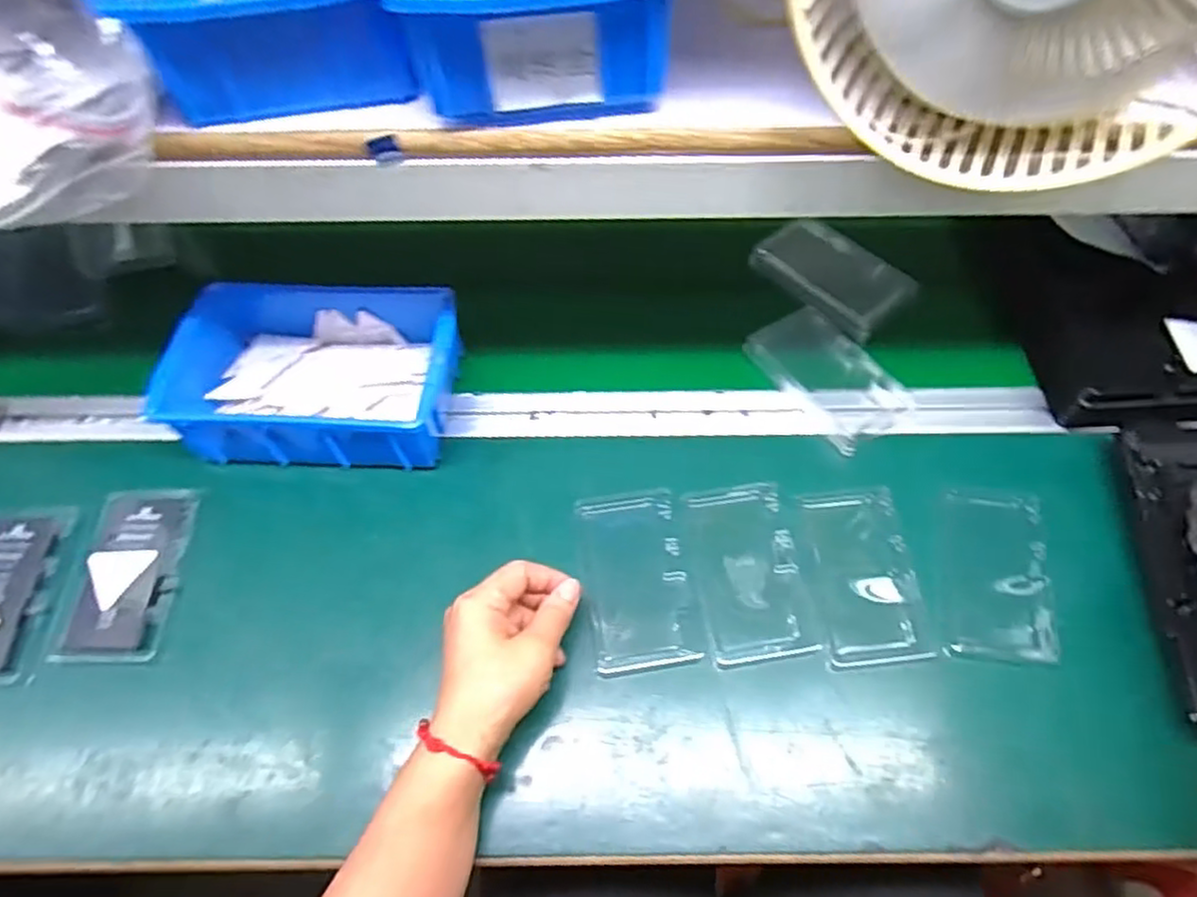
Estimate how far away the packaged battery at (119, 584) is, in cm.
49.0
